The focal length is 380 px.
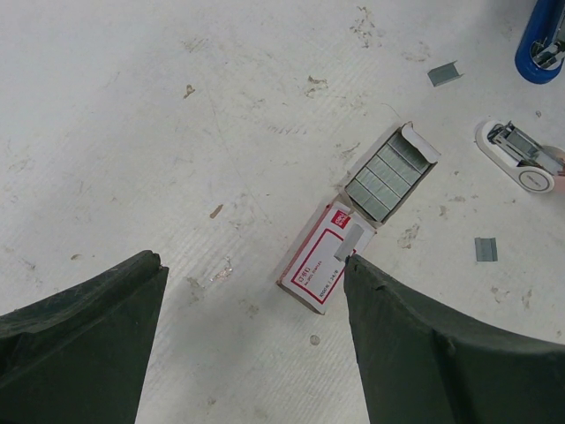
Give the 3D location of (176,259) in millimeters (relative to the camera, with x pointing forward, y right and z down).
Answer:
(254, -72, 32)

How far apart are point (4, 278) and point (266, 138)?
0.649 feet

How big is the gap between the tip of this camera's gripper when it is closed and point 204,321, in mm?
120

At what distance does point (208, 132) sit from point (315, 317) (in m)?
0.150

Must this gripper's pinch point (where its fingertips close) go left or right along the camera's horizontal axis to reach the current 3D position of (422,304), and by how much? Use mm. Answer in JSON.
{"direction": "right", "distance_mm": 46}

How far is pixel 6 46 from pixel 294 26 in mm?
213

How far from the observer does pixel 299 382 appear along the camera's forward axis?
251 mm

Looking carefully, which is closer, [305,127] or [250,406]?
[250,406]

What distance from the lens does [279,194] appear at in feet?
0.899

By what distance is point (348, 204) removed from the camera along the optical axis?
0.914ft

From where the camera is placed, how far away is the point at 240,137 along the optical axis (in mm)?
278

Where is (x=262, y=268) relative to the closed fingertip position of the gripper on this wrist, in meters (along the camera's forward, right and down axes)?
(0.113, -0.002, 0.020)

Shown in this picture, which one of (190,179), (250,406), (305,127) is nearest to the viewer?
(250,406)

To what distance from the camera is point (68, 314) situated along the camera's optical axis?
8.1 centimetres

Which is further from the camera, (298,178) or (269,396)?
(298,178)

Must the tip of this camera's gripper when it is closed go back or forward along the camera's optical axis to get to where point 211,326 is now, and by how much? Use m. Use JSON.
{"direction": "forward", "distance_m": 0.100}

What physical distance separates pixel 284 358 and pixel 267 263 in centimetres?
6.3

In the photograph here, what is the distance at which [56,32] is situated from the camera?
27.2 centimetres

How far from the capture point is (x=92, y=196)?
25.3cm

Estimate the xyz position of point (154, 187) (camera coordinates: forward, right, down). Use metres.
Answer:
(0.261, -0.088, -0.017)

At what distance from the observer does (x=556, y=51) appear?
0.315 meters

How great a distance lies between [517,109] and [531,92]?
2.3cm

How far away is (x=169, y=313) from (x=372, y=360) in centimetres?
17.2

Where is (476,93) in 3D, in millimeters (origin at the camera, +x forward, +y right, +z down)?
(317, 157, -96)

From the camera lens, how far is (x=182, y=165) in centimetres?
26.7

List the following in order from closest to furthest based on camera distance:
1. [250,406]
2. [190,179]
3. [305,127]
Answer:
[250,406], [190,179], [305,127]
